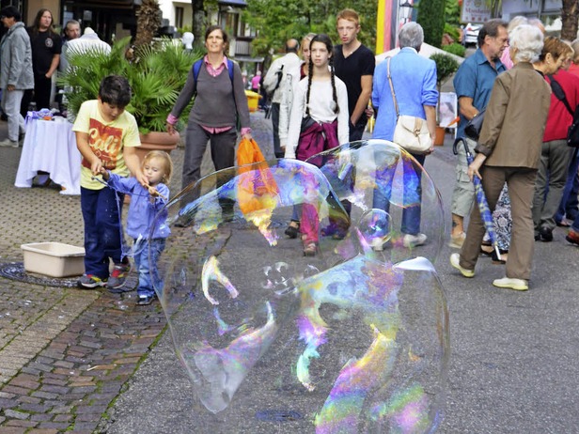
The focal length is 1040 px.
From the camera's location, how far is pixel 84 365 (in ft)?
18.2

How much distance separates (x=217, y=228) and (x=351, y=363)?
2.67 ft

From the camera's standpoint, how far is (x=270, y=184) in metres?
4.63

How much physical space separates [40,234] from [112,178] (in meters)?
2.51

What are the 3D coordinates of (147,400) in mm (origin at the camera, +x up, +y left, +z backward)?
(-879, 681, -4983)

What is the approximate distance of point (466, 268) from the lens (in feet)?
27.8

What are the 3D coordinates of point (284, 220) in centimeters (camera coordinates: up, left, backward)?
(-1, 2, -454)

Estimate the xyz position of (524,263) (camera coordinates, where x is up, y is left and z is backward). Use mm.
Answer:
(-367, -1856, -8204)

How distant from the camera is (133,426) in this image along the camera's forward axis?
15.2ft

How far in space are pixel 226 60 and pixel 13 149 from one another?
6.55 meters

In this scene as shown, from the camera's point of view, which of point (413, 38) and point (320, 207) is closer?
point (320, 207)

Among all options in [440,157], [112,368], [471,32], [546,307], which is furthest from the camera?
[471,32]

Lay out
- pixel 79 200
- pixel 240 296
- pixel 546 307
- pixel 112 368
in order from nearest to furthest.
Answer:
pixel 240 296
pixel 112 368
pixel 546 307
pixel 79 200

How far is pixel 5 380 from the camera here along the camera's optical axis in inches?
201

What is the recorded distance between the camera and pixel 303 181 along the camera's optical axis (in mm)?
4719

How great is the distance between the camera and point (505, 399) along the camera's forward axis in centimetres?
540

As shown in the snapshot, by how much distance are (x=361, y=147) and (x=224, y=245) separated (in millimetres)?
1717

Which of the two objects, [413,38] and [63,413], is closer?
[63,413]

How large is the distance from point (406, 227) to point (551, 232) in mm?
4797

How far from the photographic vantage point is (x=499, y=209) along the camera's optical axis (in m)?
9.24

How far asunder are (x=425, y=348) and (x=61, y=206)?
7.24 meters

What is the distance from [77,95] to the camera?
461 inches
